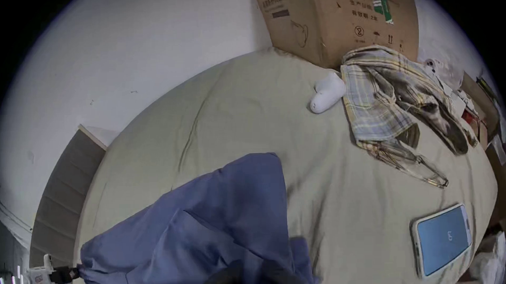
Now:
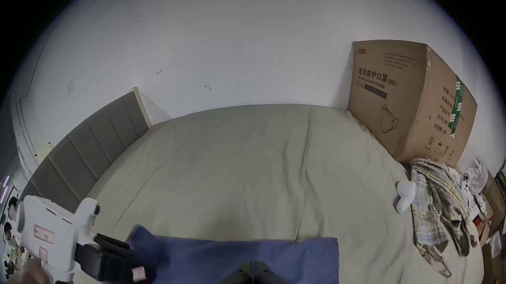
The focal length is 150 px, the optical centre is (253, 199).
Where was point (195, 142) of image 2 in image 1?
[129, 145]
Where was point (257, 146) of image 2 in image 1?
[166, 122]
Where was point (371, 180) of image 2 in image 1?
[276, 95]
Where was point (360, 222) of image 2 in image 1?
[247, 143]
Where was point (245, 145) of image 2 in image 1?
[158, 127]
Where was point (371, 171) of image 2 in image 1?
[278, 86]
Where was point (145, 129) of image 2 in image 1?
[102, 153]
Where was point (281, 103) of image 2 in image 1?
[203, 70]
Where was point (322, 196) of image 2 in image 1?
[206, 137]
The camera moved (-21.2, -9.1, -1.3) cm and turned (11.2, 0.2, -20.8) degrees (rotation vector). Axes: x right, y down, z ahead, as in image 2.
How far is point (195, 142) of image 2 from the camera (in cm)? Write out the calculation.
Match in image 1: (129, 145)
Lens distortion: too large to triangulate
Depth by eye ≈ 55.4 cm
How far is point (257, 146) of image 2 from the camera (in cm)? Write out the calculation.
Match in image 1: (166, 122)
Lens distortion: too large to triangulate
Depth by eye ≈ 47.6 cm
